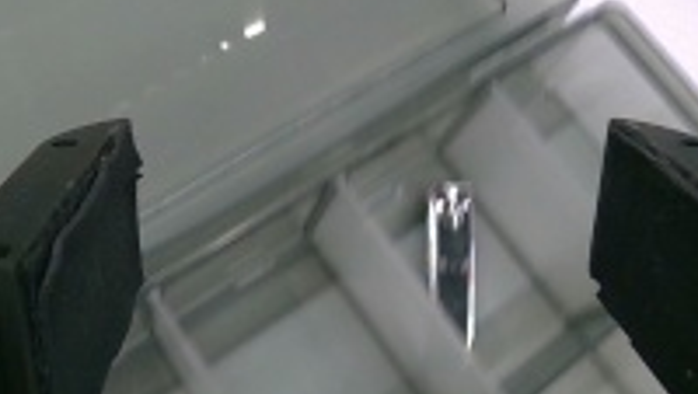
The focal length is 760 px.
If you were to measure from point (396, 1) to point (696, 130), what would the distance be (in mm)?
97

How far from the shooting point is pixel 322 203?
0.605 feet

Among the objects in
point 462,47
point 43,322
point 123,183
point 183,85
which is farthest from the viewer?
point 462,47

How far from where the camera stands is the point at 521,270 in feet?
0.719

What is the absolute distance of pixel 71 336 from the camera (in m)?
0.077

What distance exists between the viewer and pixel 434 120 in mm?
191

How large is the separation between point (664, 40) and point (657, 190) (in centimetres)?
19.2

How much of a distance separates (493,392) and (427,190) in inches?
2.84

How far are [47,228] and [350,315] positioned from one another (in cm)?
13.6

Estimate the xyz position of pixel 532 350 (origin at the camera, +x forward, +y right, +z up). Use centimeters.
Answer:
(21.1, 5.0, -4.2)

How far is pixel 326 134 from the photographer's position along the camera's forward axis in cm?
21.8

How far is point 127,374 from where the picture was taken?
0.186 metres

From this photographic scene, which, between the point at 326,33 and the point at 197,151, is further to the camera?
the point at 326,33

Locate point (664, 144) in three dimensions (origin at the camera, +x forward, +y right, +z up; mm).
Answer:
(95, 39, 7)

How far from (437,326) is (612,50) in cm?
9.8

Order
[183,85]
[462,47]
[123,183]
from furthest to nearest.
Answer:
[462,47] → [183,85] → [123,183]

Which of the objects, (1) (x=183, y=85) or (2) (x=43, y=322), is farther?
(1) (x=183, y=85)

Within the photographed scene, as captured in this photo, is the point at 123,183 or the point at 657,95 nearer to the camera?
the point at 123,183

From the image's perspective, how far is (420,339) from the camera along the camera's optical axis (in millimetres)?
184

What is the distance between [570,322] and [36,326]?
0.174 metres

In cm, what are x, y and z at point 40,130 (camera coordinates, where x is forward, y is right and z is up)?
(20.3, -8.4, 1.8)

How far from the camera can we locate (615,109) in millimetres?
227

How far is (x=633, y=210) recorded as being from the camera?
0.098 meters
